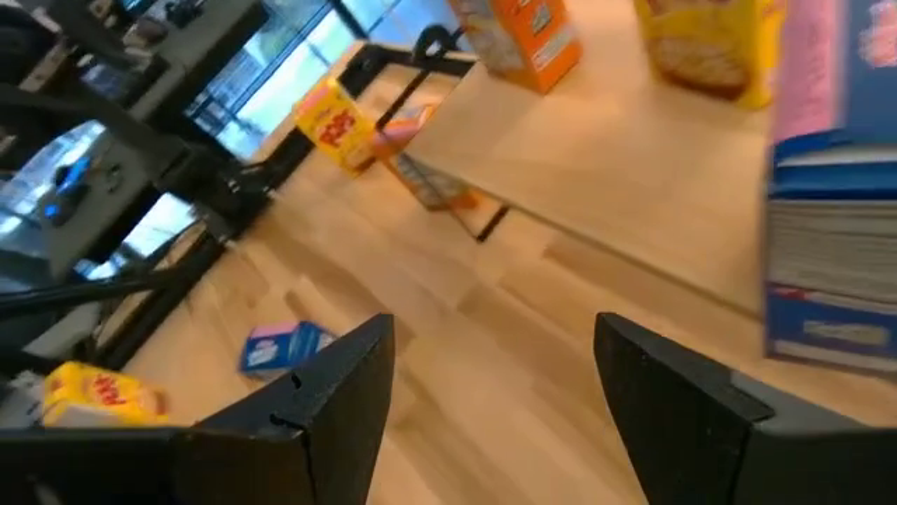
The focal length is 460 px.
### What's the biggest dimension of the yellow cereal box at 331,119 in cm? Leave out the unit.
12.3

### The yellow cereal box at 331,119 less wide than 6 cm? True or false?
false

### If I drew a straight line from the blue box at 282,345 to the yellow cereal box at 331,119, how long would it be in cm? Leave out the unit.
35.2

